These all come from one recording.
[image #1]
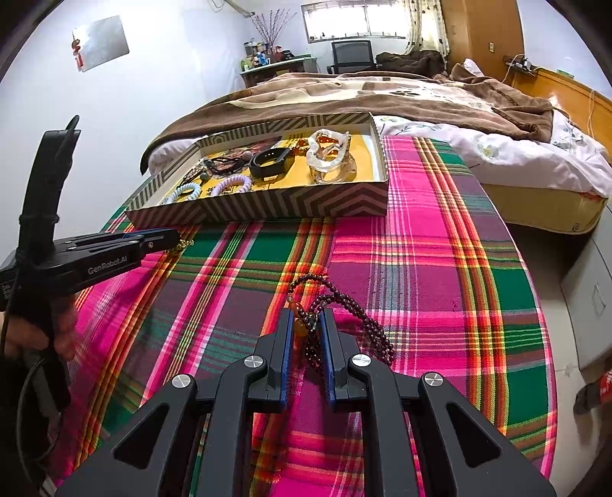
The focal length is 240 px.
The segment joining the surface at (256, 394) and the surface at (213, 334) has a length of 9.4 centimeters.
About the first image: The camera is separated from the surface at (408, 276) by 15.0 centimeters.
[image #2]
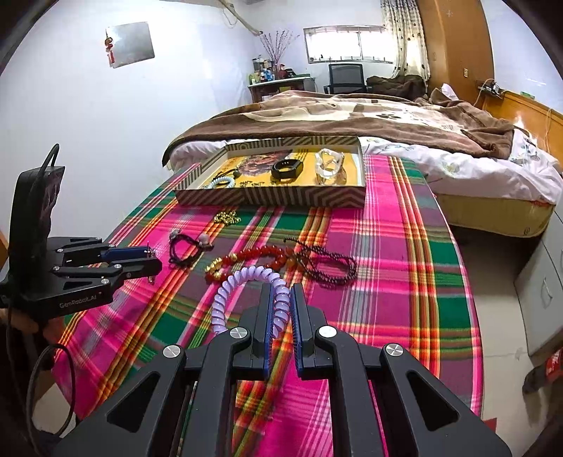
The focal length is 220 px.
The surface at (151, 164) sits 135.5 centimeters from the camera.
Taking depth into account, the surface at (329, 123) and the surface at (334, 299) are 82.6 centimeters apart.
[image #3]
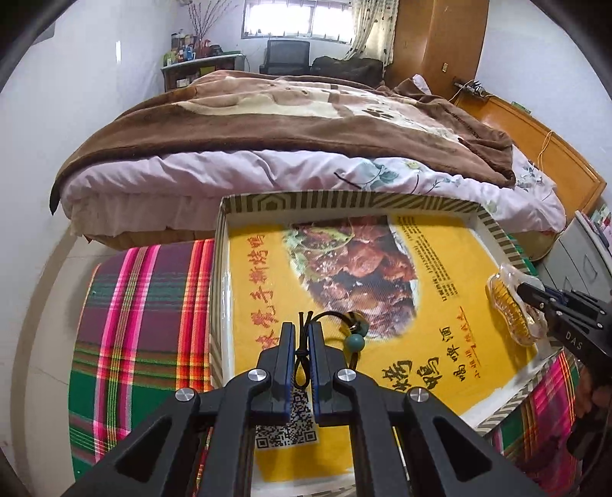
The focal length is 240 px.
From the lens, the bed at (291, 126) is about 51.9 centimeters away.
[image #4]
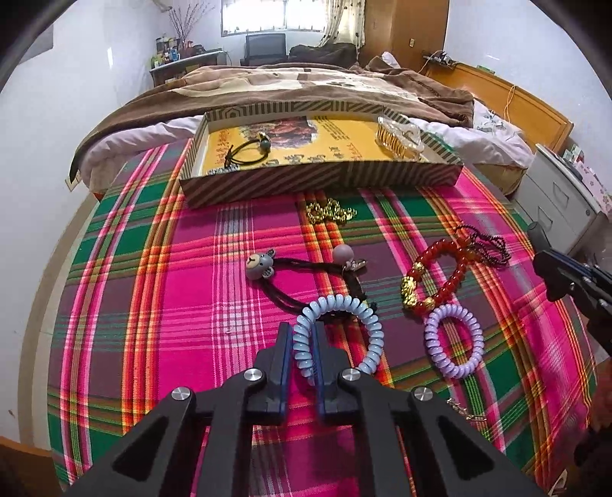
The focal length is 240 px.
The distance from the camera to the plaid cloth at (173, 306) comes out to 14.4 centimeters.
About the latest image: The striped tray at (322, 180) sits 21.2 centimeters from the camera.
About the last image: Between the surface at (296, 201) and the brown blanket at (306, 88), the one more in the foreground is the surface at (296, 201).
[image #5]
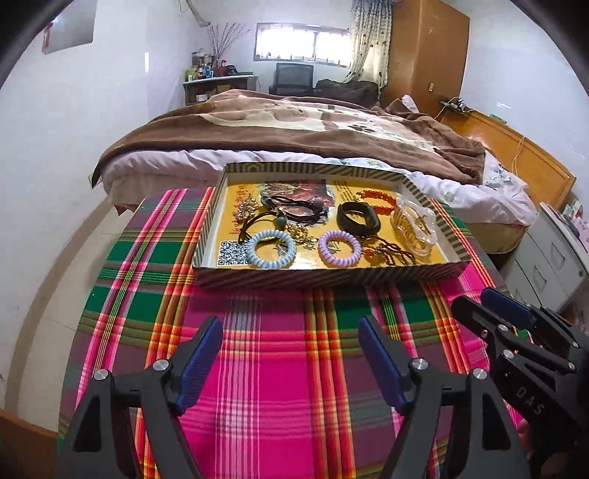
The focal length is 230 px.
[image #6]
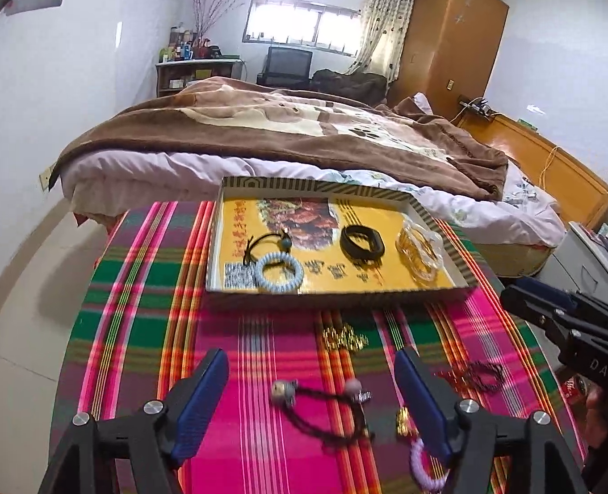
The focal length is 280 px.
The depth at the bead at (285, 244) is 32.8 centimeters.
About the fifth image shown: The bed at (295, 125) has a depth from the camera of 81.4 centimeters.
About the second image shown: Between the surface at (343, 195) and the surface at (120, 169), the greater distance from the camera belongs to the surface at (120, 169).
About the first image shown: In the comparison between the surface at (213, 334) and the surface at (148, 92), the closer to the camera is the surface at (213, 334).
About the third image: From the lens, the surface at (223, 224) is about 19.5 centimeters away.
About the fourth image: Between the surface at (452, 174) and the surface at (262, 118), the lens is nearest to the surface at (452, 174).
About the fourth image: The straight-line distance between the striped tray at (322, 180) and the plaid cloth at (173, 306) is 16.8 centimeters.
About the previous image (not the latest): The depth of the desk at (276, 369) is 16.6 centimeters.
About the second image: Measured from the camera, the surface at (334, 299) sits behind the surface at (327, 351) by 11.7 centimeters.
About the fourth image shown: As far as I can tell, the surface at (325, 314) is 14.0 centimeters from the camera.
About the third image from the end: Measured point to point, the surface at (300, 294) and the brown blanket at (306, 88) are 86.8 centimeters apart.
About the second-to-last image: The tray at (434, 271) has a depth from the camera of 22.4 centimeters.
